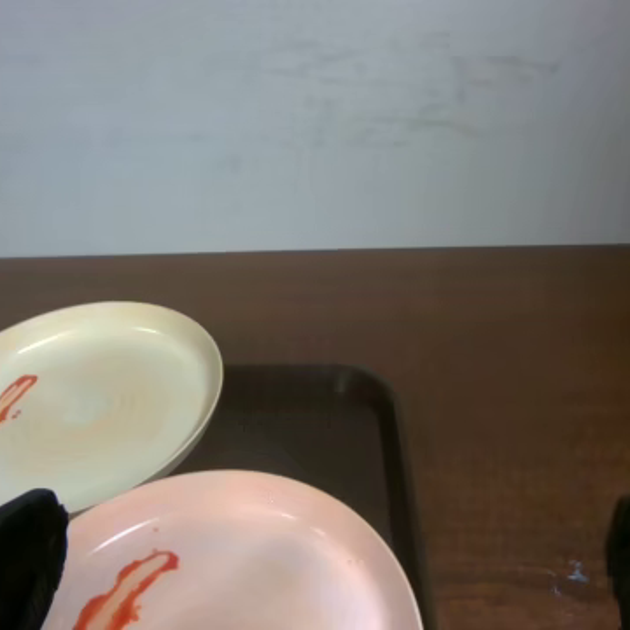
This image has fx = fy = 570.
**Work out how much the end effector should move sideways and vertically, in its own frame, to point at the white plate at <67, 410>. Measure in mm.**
The gripper should go 174 millimetres to the left and 139 millimetres down.

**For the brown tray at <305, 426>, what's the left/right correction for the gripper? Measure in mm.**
19 millimetres to the left, approximately.

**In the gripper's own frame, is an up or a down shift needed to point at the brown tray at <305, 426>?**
In gripper coordinates, the vertical direction toward the brown tray at <305, 426> is down.

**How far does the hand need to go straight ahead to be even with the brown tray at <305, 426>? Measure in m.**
0.235 metres along the approach axis.

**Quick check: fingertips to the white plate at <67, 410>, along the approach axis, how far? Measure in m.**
About 0.235 metres.

